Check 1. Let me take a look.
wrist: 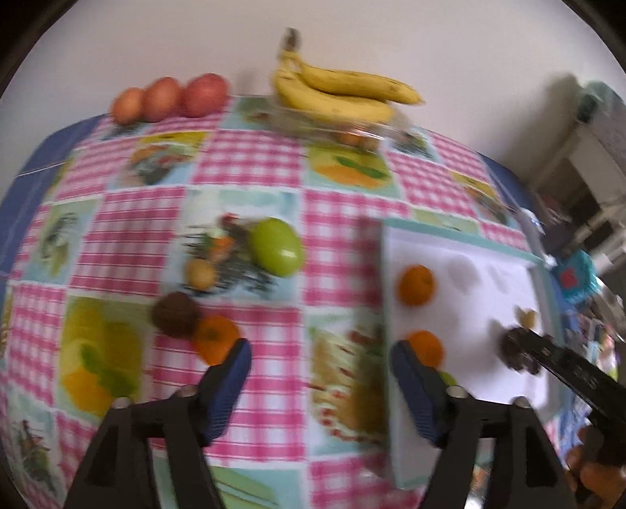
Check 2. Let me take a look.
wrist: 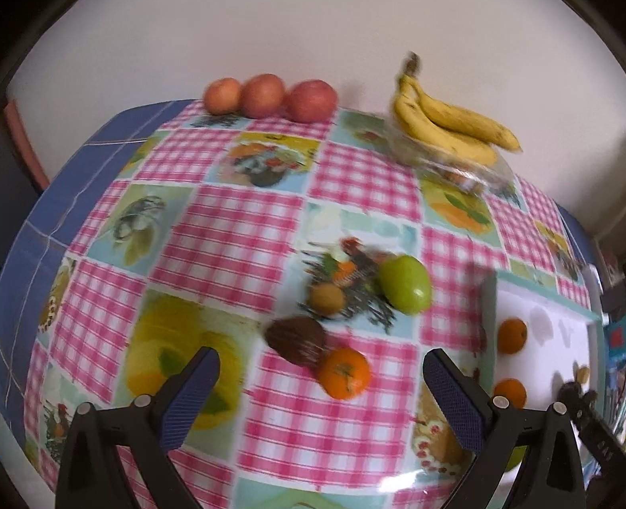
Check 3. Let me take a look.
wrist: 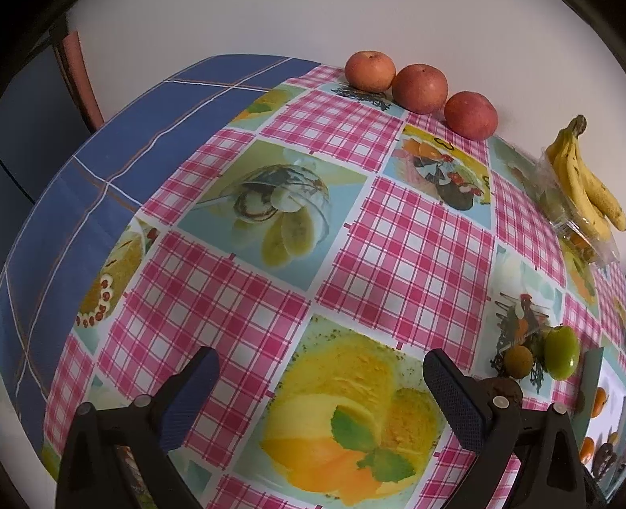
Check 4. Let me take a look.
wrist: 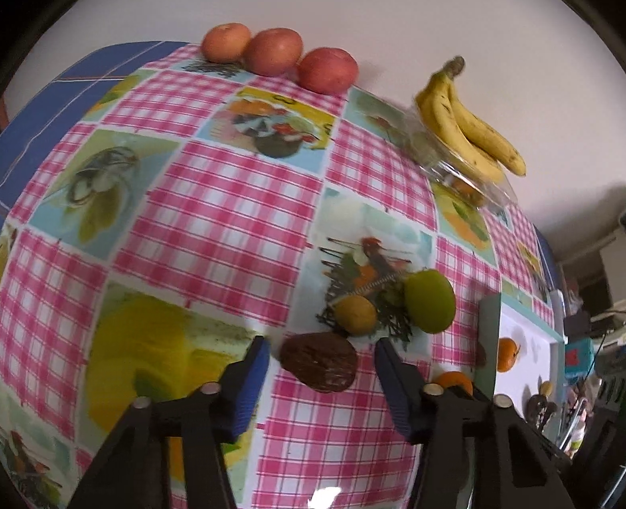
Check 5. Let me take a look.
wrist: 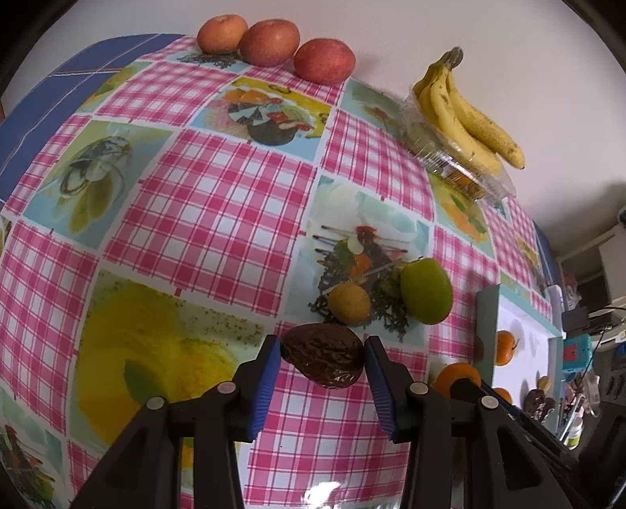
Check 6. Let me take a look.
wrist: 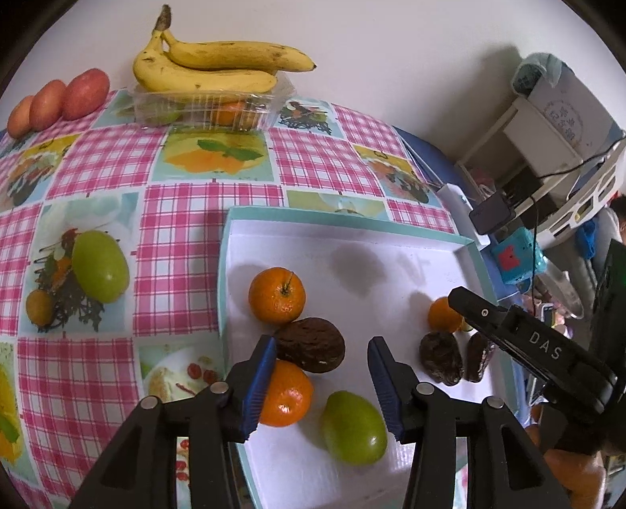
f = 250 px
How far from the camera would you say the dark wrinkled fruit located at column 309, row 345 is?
approximately 130 millimeters
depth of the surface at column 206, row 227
approximately 176 millimeters
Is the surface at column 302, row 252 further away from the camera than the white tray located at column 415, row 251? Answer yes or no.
no
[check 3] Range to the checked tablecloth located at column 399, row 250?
approximately 170 millimeters
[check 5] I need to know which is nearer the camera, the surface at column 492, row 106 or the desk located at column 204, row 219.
the desk located at column 204, row 219
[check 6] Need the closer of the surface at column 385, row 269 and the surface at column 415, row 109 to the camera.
the surface at column 385, row 269
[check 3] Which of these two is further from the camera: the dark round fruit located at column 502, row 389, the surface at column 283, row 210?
the surface at column 283, row 210
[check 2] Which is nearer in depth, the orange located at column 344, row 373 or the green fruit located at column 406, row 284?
the orange
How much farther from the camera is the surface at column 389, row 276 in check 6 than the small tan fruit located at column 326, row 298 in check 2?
43 millimeters
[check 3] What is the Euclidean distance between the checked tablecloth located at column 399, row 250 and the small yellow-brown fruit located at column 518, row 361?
approximately 126 millimeters
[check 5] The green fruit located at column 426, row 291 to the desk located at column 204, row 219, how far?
approximately 156 millimeters
